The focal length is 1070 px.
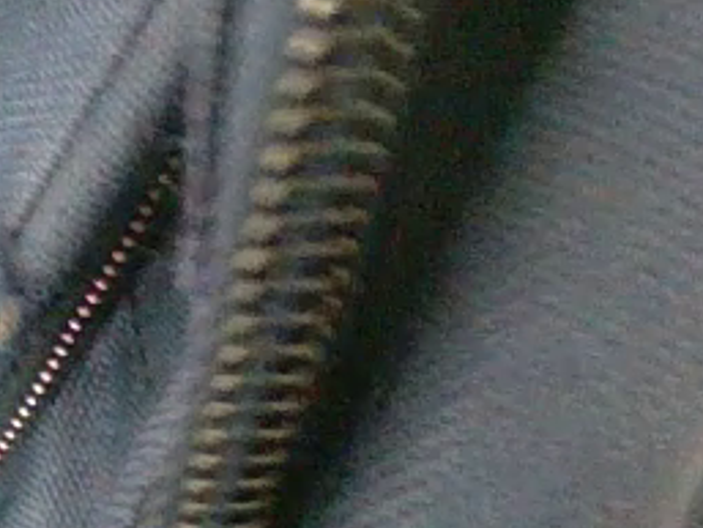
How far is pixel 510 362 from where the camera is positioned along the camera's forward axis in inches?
2.36

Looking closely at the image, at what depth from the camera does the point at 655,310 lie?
61 mm

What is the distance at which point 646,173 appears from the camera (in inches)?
2.38

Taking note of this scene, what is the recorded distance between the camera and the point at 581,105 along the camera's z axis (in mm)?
60

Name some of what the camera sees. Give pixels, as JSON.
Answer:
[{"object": "zip teeth", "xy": [291, 192]}]

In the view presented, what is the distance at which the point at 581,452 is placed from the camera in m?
0.060

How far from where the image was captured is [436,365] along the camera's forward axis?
6.0 cm

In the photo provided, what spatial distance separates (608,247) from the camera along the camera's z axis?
6.0cm
